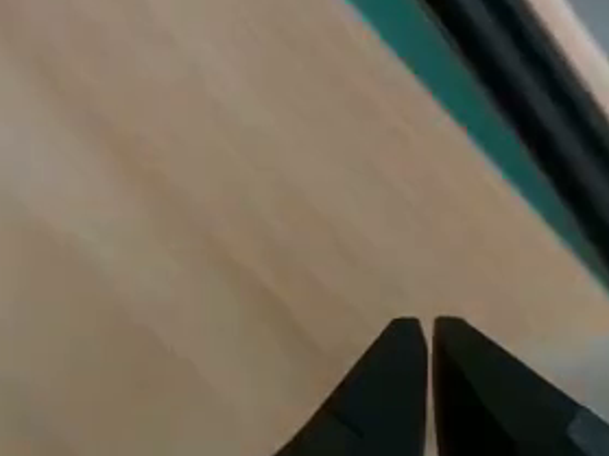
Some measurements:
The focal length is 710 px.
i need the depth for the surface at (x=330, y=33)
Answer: I'd estimate 17.0 centimeters.
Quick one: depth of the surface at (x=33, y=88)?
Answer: Maybe 16.4 centimeters.
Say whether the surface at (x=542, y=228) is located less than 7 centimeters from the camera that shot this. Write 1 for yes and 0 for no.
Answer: 0
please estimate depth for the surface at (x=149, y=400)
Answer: Roughly 15.9 centimeters from the viewpoint.
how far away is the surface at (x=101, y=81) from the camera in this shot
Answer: Maybe 16.6 centimeters.
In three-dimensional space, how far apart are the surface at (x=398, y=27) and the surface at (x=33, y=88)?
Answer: Around 9.5 centimeters, point to point.
